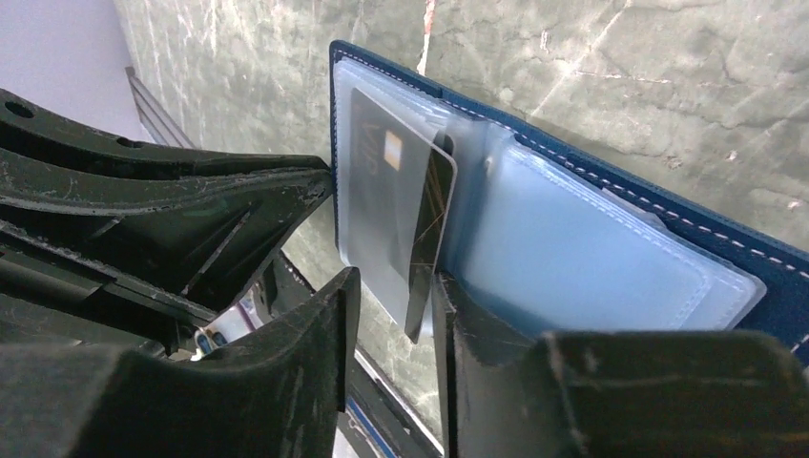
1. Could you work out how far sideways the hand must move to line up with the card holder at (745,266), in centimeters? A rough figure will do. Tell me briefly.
Estimate: 7 centimeters right.
